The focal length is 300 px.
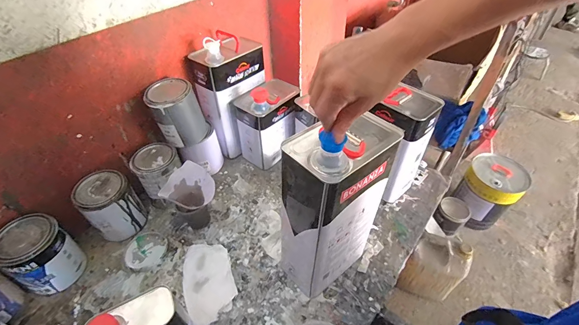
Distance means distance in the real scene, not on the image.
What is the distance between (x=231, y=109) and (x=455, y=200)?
1382 millimetres

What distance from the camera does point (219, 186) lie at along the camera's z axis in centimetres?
81.7

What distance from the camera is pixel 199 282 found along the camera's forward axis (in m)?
0.607

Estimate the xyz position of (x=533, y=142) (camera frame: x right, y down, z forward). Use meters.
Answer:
(1.701, -0.141, 2.092)

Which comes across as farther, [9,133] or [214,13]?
[214,13]

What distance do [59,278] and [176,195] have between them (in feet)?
0.871

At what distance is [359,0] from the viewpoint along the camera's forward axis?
1342 mm

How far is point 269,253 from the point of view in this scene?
2.134 feet

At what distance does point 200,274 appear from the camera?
2.027 ft

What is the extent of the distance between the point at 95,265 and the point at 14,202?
19.7cm

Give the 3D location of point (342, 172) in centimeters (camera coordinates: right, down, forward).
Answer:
(7.0, 1.4, 39.7)

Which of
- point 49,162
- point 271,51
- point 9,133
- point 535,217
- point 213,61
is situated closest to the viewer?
point 9,133

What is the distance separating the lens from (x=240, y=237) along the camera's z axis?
688 millimetres

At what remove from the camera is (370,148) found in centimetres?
41.8

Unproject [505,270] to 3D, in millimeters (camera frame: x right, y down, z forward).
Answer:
(1063, 535, 1480)

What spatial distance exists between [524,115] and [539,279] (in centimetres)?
137.7

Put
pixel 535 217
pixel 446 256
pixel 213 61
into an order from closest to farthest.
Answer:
pixel 213 61
pixel 446 256
pixel 535 217

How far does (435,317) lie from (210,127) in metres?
1.287

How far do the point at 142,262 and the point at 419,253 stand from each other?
1.034 metres

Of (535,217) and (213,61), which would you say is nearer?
(213,61)

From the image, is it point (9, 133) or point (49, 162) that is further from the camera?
point (49, 162)

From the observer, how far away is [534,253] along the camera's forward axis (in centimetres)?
154.8

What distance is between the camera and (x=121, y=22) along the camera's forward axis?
602 mm
